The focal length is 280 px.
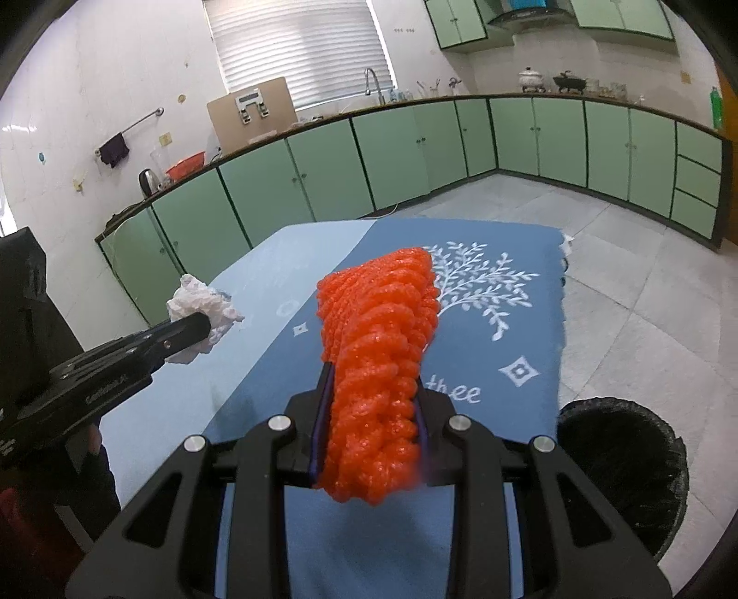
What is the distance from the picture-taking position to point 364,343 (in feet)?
0.293

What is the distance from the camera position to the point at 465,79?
7.124ft

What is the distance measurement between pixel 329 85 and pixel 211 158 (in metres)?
1.085

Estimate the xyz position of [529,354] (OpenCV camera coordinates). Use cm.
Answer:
(13.8, 4.6, 21.3)

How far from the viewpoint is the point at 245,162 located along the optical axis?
1.363m

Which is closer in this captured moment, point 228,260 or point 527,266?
point 527,266

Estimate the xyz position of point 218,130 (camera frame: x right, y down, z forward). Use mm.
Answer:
(-954, -1081, 1352)

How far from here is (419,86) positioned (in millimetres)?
2043

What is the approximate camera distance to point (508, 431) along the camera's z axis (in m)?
0.168

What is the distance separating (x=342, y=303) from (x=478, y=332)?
172 mm

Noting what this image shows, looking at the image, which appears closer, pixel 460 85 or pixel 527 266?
pixel 527 266

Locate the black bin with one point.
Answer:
[622,469]

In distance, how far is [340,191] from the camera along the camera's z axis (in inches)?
67.59

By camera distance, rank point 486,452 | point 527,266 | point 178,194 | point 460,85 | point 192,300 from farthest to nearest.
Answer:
point 460,85 → point 178,194 → point 527,266 → point 192,300 → point 486,452

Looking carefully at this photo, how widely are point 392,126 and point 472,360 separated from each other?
73.79 inches

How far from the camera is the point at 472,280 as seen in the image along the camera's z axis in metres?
0.316

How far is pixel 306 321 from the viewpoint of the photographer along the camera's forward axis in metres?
0.333

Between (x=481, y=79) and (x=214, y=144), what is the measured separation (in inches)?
105.90
